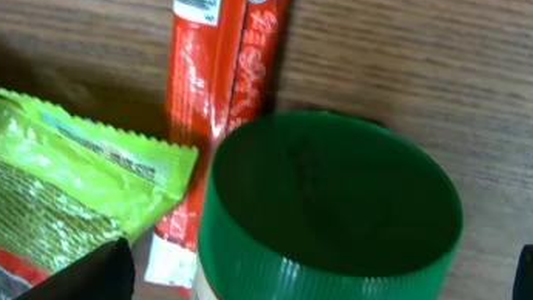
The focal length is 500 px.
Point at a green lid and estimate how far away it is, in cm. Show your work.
Location: (332, 221)
Edges: (207, 193), (445, 272)
Apparent span = √((445 - 207)² + (272 - 193)²) = 251 px
True span ≈ 5.6 cm
Depth = focal length · true span / apparent span = 500 · 5.6 / 251 = 11.2 cm
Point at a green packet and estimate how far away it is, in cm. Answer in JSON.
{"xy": [54, 183], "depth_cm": 16.2}
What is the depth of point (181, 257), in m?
0.18
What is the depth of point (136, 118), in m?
0.17
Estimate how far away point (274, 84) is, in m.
0.16
